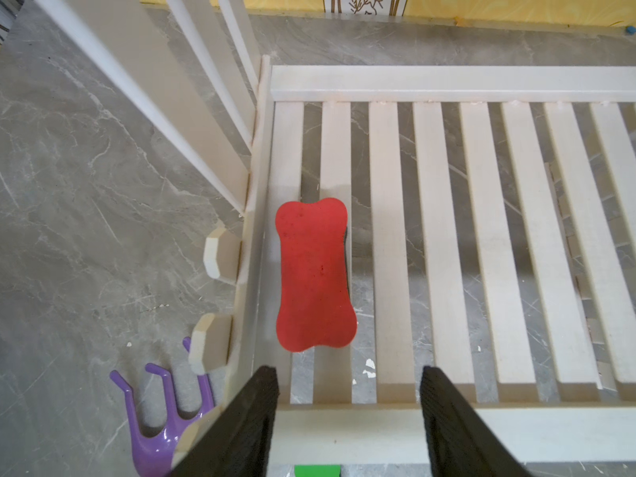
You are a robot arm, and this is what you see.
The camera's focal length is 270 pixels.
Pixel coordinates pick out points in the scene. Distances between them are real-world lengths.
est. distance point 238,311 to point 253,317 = 1.3 centimeters
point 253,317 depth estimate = 14.5 centimeters
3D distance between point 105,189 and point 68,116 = 11.6 centimeters
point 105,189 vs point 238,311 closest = point 238,311
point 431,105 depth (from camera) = 17.6 centimeters
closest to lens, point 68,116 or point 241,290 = point 241,290
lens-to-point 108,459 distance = 26.0 centimeters
